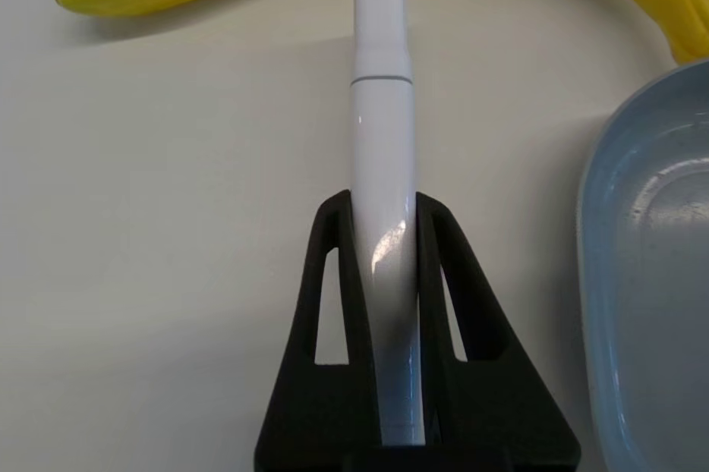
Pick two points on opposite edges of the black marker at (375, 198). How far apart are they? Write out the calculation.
True span ≈ 1.5 cm
Endpoints: (352, 199), (415, 197)
Apparent span = √((415 - 352)² + (199 - 197)²) = 63 px
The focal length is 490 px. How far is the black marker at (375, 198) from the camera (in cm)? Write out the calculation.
Distance = focal length · true span / apparent span = 490 · 1.5 / 63 = 11.7 cm
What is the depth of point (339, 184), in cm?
15.8
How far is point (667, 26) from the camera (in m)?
0.139
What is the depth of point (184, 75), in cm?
17.0
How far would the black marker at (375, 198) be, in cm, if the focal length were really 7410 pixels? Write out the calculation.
Distance = focal length · true span / apparent span = 7410 · 1.5 / 63 = 176.4 cm
